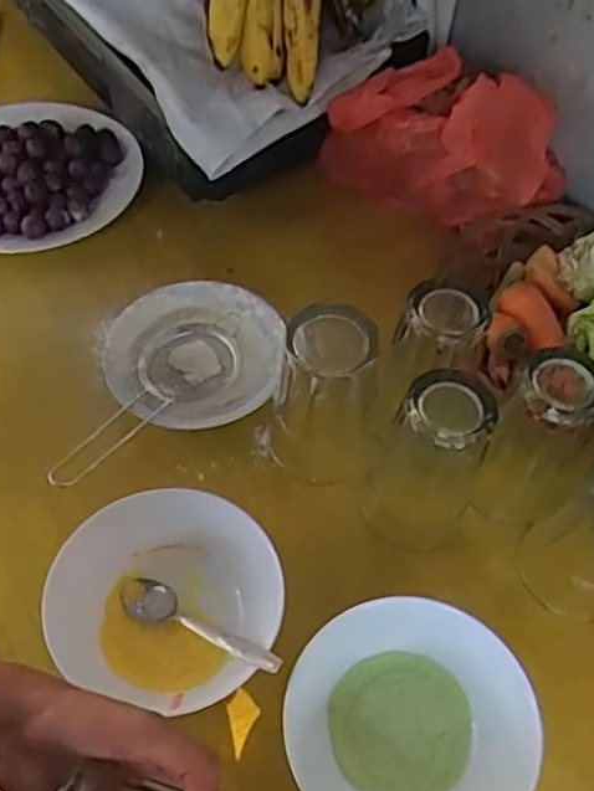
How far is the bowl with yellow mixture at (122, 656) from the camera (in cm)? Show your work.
Opposite edges: (40, 602), (284, 602)
Physical span ≈ 15.8 cm
Span in the image = 284 - 40 = 244 px
Focal length ≈ 750 px
Depth = focal length · physical span / span in the image = 750 · 15.8 / 244 = 48.6 cm
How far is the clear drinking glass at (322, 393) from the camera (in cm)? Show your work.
Opposite edges: (342, 304), (306, 482)
Physical span ≈ 12.9 cm
Span in the image = √((342 - 306)² + (482 - 304)²) = 182 px
Depth = focal length · physical span / span in the image = 750 · 12.9 / 182 = 53.2 cm
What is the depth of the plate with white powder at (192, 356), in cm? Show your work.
Opposite edges: (100, 355), (284, 355)
Physical span ≈ 14.5 cm
Span in the image = 284 - 100 = 184 px
Depth = focal length · physical span / span in the image = 750 · 14.5 / 184 = 59.1 cm
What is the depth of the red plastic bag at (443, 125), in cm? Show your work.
Opposite edges: (319, 159), (557, 159)
Physical span ≈ 20.5 cm
Span in the image = 557 - 319 = 238 px
Depth = focal length · physical span / span in the image = 750 · 20.5 / 238 = 64.6 cm
